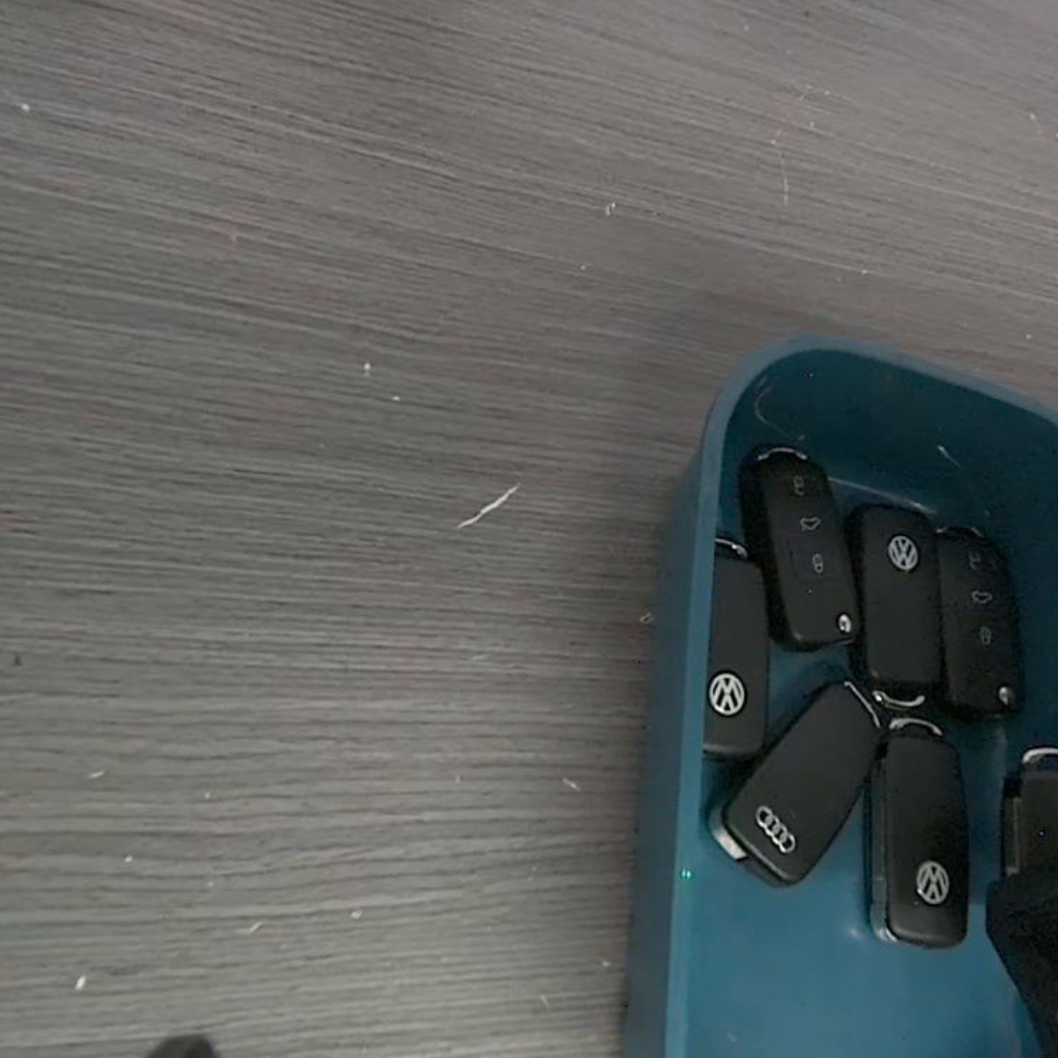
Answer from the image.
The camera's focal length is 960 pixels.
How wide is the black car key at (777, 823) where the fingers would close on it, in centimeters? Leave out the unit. 3.3
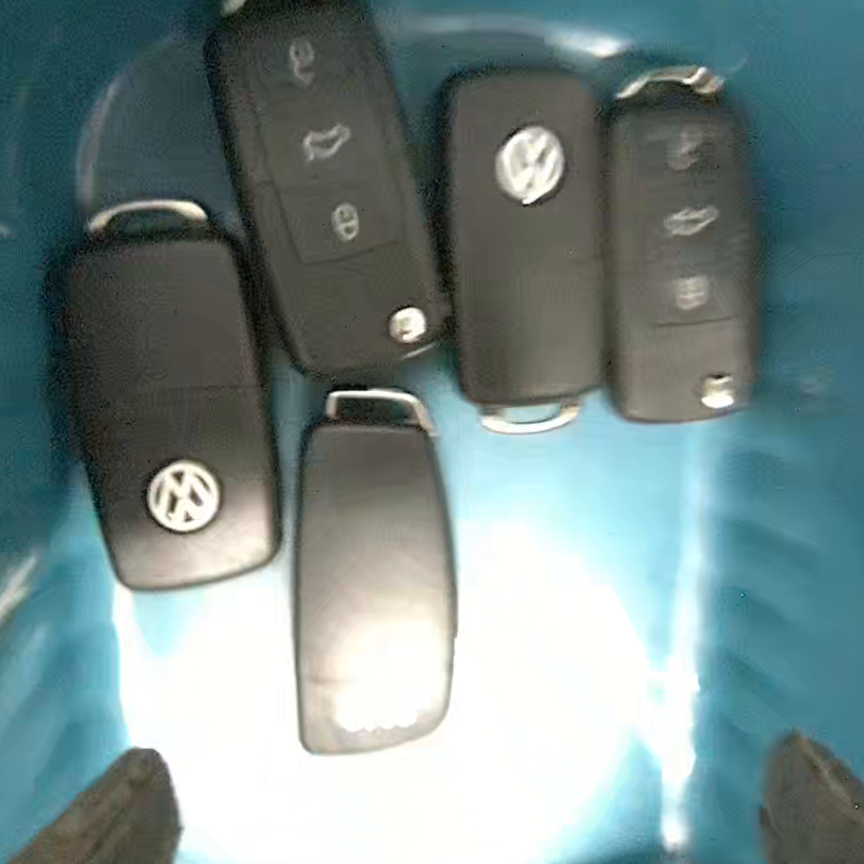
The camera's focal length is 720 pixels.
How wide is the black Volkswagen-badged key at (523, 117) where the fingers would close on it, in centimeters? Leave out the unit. 2.9
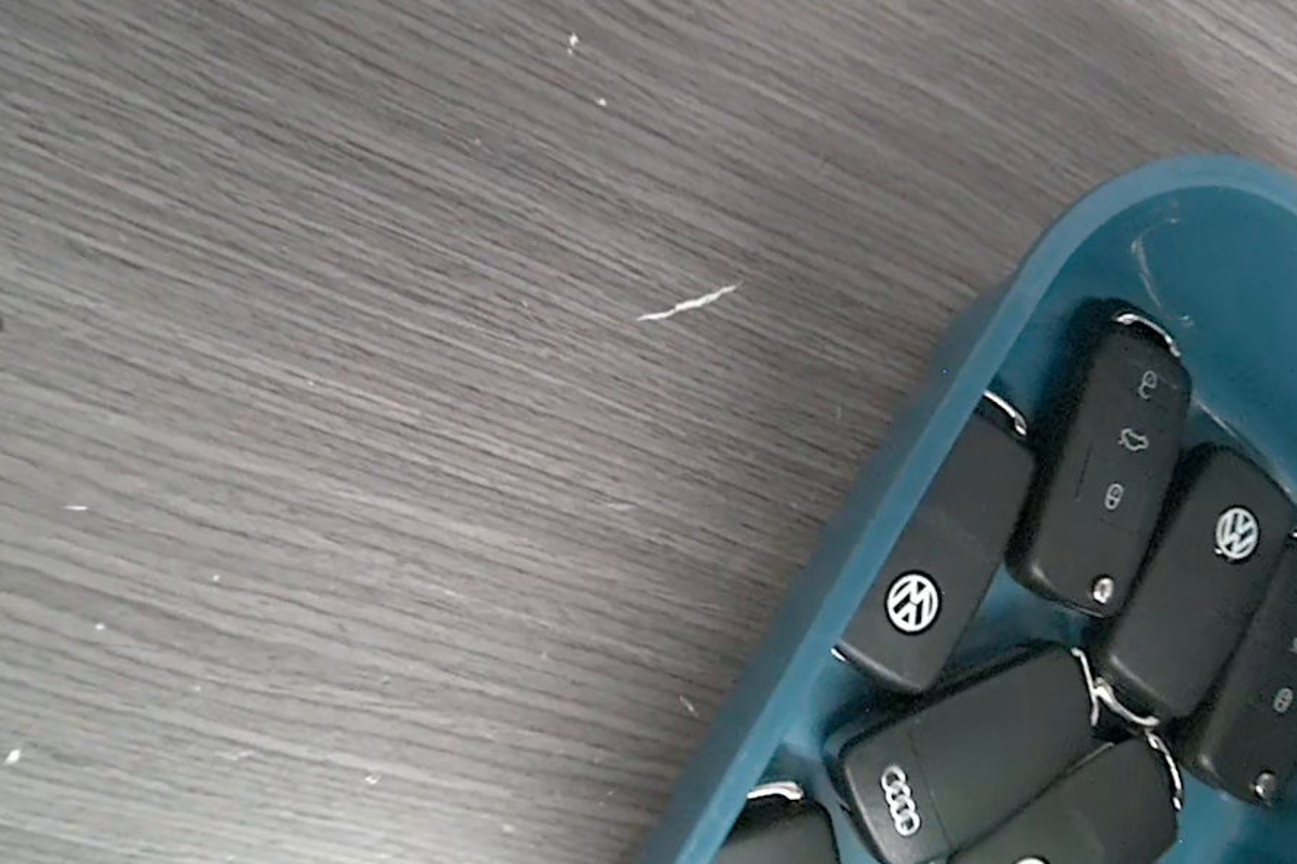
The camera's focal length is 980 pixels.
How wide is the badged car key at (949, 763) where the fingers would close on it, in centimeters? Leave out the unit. 3.1
